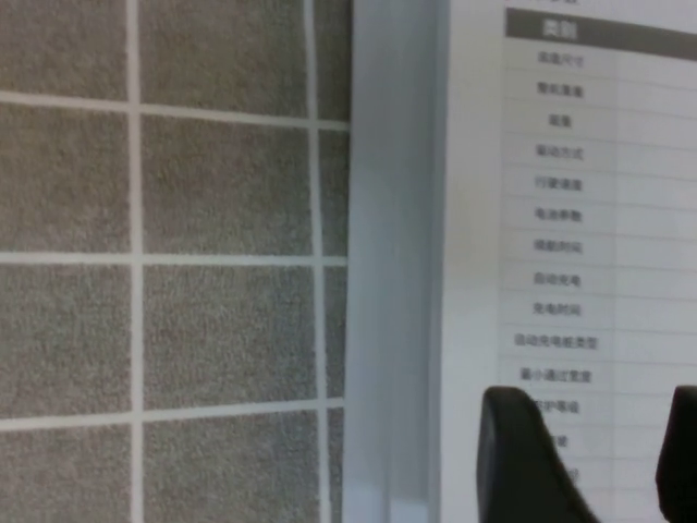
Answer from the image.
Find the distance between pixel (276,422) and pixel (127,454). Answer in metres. 0.038 metres.
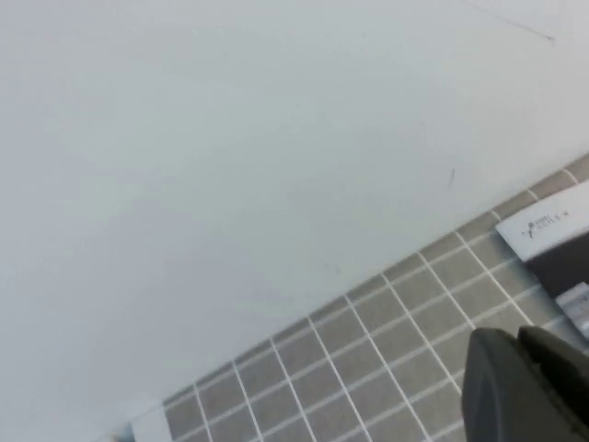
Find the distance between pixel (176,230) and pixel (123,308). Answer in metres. 0.099 metres.
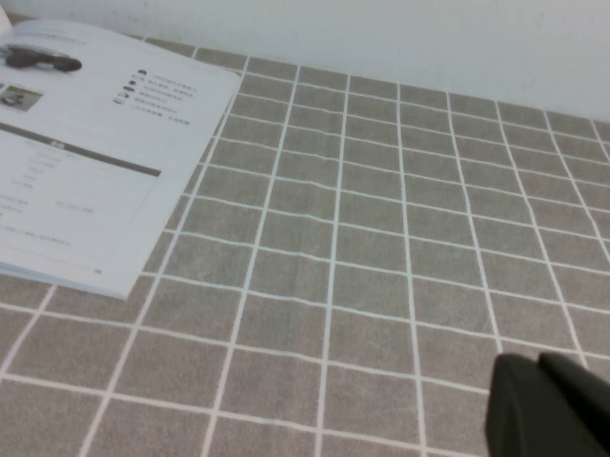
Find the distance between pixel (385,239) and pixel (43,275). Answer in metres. 0.208 metres.
